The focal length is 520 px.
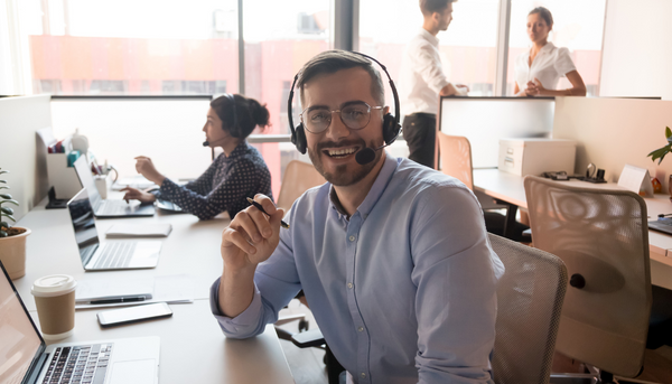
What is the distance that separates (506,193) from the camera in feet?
8.38

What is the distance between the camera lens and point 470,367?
32.2 inches

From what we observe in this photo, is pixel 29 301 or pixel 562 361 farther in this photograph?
pixel 562 361

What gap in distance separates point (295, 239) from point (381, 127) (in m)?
0.31

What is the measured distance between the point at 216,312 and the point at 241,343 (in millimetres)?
80

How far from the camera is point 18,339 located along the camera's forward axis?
34.4 inches

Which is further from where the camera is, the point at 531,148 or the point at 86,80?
the point at 86,80

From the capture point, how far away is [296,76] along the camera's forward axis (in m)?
1.14

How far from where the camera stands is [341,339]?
1089 millimetres

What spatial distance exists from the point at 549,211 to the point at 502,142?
1.61 m

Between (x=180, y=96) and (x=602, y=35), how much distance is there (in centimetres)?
388

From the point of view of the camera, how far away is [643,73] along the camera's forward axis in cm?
443

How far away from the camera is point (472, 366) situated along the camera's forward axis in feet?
2.68

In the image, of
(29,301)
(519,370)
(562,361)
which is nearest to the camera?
(519,370)

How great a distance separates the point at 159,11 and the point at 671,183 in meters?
3.56

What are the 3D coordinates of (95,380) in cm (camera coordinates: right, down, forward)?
(-41, 32, 89)

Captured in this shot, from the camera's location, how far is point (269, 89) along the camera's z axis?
4305 millimetres

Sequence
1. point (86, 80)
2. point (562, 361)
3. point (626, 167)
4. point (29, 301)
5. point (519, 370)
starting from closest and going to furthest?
point (519, 370)
point (29, 301)
point (562, 361)
point (626, 167)
point (86, 80)

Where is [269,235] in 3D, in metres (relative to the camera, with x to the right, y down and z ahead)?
(-0.12, 0.08, 0.96)

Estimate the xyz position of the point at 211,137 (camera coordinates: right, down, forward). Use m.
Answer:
(-0.57, -0.25, 2.36)

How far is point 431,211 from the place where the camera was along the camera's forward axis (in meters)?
0.90

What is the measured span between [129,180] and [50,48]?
5.46ft

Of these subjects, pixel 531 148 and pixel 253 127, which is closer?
pixel 253 127
